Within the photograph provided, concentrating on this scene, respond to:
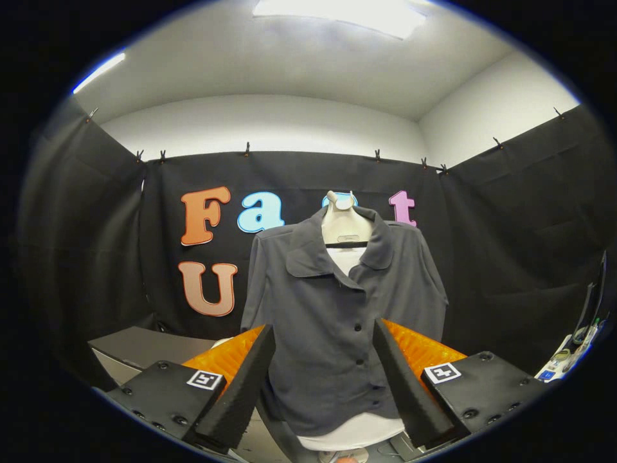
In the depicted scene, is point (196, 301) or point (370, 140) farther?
point (370, 140)

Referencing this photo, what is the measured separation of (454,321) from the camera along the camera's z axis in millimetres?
1121

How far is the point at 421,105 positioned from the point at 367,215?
254.3cm

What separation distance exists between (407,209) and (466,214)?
1.576ft

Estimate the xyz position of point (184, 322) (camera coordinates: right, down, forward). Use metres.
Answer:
(-0.832, 0.667, 1.083)

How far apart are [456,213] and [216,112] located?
2.49 meters

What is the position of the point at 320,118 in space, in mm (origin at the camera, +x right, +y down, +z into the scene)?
(103, -1354, 1903)

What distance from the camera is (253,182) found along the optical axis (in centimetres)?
130.0

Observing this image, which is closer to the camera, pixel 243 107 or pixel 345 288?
pixel 345 288

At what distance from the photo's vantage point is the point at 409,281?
474mm

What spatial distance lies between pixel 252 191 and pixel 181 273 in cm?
75.1

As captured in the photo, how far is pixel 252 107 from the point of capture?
5.936ft

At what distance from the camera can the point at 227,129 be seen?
1694mm

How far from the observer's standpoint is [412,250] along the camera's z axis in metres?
0.51

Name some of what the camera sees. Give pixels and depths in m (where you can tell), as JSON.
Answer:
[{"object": "white mannequin torso", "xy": [346, 226], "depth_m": 0.537}, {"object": "dark grey button-up shirt", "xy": [329, 308], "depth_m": 0.441}, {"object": "dark upright stand", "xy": [587, 310]}, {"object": "grey tabletop", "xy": [139, 347]}]

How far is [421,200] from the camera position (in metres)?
1.40

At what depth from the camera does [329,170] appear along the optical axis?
53.95 inches

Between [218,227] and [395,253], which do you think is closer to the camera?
[395,253]
